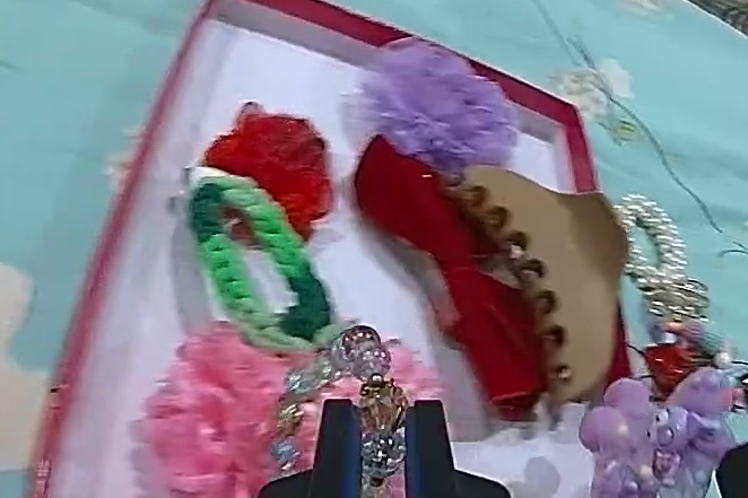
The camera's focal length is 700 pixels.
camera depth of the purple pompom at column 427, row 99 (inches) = 12.9
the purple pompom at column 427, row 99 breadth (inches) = 3.1
